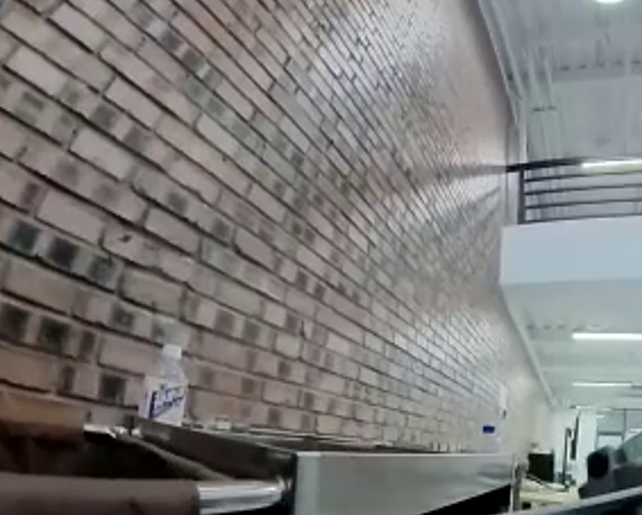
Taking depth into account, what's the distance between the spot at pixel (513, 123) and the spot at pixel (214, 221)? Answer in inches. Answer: 167.8 in
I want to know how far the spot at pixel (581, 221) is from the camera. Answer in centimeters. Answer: 247.5 cm
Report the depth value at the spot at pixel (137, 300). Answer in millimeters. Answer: 634 mm
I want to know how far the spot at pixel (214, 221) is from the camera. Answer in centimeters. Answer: 79.0 cm
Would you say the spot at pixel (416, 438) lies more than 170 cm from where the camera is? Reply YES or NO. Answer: NO
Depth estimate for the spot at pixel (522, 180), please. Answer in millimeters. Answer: 3282 mm
